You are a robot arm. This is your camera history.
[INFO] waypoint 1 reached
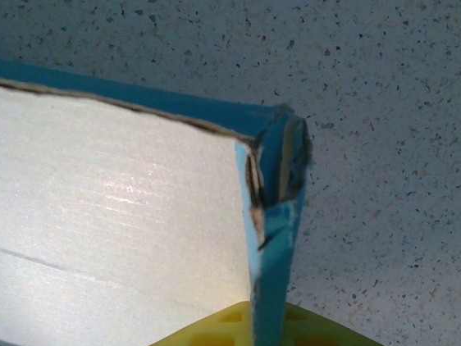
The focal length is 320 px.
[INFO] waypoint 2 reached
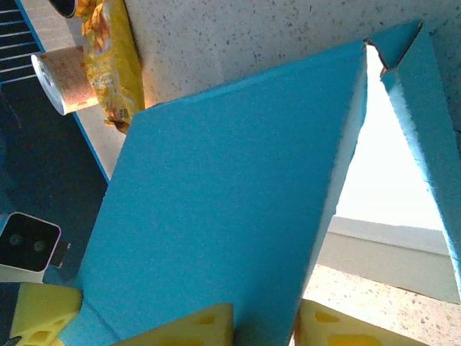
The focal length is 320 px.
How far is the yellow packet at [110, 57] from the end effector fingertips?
About 0.343 m
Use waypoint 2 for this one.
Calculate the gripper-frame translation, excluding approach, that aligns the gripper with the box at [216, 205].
0.018 m left, then 0.015 m up
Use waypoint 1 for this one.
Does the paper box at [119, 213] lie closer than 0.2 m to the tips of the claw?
Yes
